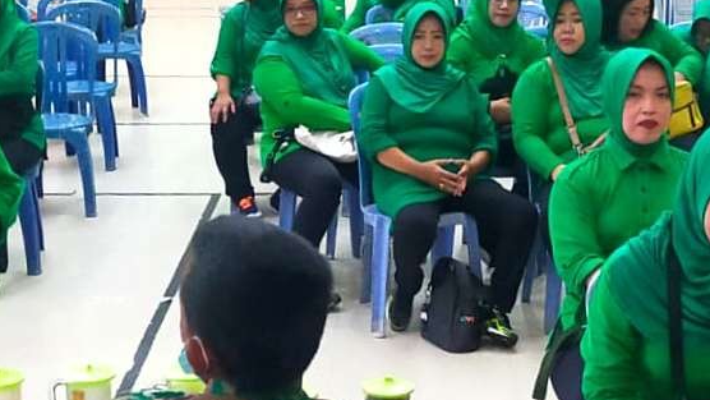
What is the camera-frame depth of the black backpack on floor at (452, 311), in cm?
457.4
